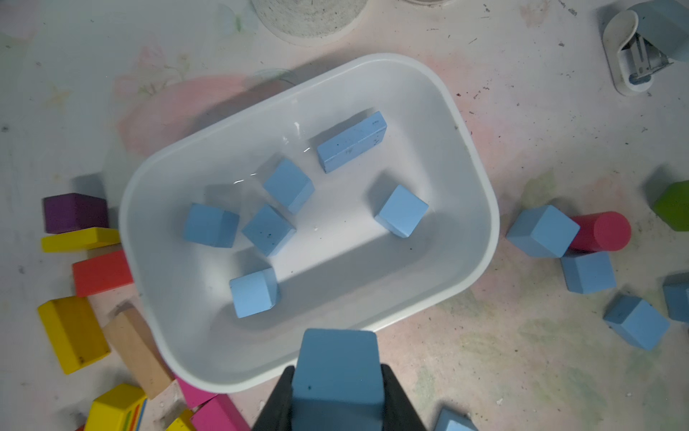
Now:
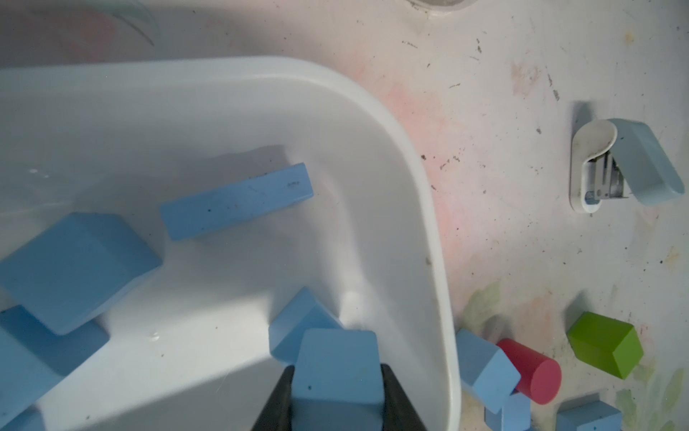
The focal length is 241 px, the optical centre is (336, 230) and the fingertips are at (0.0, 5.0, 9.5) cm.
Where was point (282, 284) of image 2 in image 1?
[378, 192]
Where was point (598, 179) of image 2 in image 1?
[636, 59]
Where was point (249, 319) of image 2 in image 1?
[363, 215]
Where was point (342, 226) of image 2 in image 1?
[408, 149]
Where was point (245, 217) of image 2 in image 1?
[354, 147]
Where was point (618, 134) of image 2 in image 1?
[639, 16]
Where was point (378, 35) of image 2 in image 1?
[410, 33]
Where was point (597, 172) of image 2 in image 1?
[634, 55]
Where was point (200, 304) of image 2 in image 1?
[336, 211]
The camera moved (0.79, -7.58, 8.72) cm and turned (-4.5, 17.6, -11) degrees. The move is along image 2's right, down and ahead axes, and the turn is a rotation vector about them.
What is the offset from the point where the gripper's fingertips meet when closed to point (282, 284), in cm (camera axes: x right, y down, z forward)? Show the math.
Same point in image 1: (378, 192)
Lens distortion: small
With the camera's turn undone = (378, 192) rotated by (4.5, -17.6, 11) degrees = (312, 174)
Parallax in y = 174 - 284 = -110 px
Pixels from centre = 174 - 230 = -56 px
Depth = (focal length × move down - pixels from centre × move ahead) / parallax = (241 × (-7.58) - (-56) × 8.72) / (-110) = (-1826.78 - (-488.32)) / (-110) = -1338.46 / (-110) = 12.2 cm
Right of the camera = (x - centre x) × depth / focal length = (282 - 336) × 12.2 / 241 = -2.7 cm
Down from the camera = (y - centre y) × depth / focal length = (284 - 230) × 12.2 / 241 = 2.7 cm
From the fingertips = (right, down, depth) - fingertips = (-2.7, 2.7, 12.2) - (0.0, 5.0, 9.5) = (-2.7, -2.3, 2.7) cm
If I closed now, would that point be between the fingertips? no
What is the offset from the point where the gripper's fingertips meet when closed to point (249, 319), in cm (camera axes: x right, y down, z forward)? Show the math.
Same point in image 1: (363, 215)
Lens distortion: small
With the camera's turn undone = (363, 215) rotated by (4.5, -17.6, 11) degrees = (293, 194)
Parallax in y = 194 - 319 = -125 px
Pixels from centre = 194 - 230 = -36 px
Depth = (focal length × move down - pixels from centre × move ahead) / parallax = (241 × (-7.58) - (-36) × 8.72) / (-125) = (-1826.78 - (-313.92)) / (-125) = -1512.86 / (-125) = 12.1 cm
Right of the camera ≈ -4.4 cm
Down from the camera ≈ 4.2 cm
From the fingertips = (right, down, depth) - fingertips = (-4.4, 4.2, 12.1) - (0.0, 5.0, 9.5) = (-4.4, -0.8, 2.6) cm
If I closed now, would that point be between the fingertips? no
